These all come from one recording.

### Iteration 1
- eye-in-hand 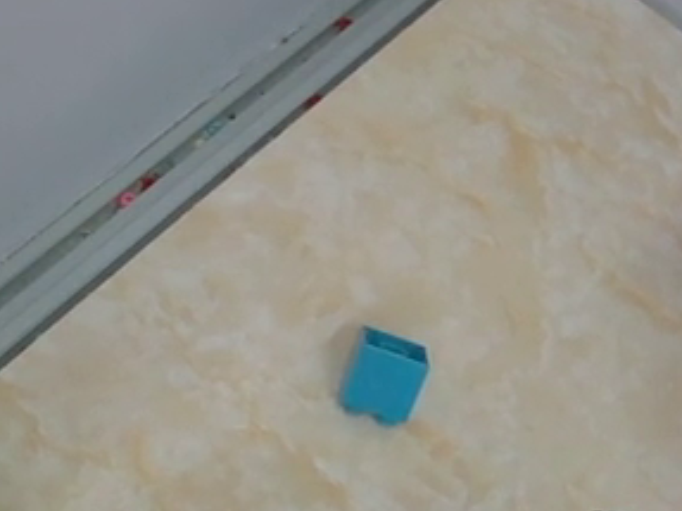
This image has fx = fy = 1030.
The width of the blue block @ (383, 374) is 33mm.

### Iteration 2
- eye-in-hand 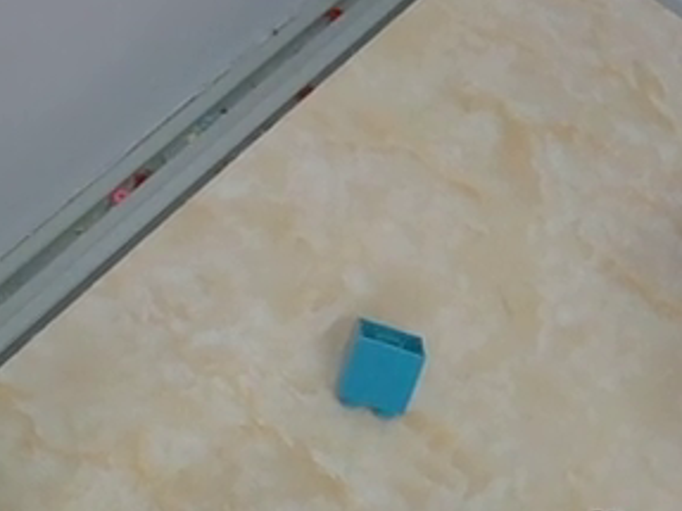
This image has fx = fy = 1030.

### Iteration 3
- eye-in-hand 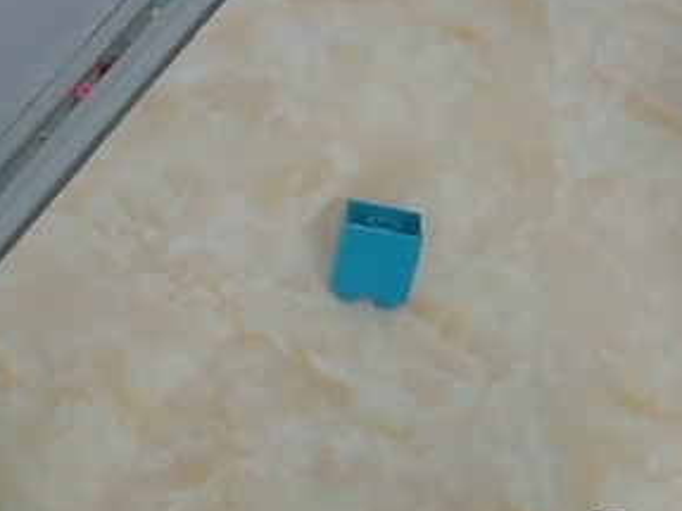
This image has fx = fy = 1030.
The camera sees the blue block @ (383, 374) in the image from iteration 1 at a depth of 448mm.
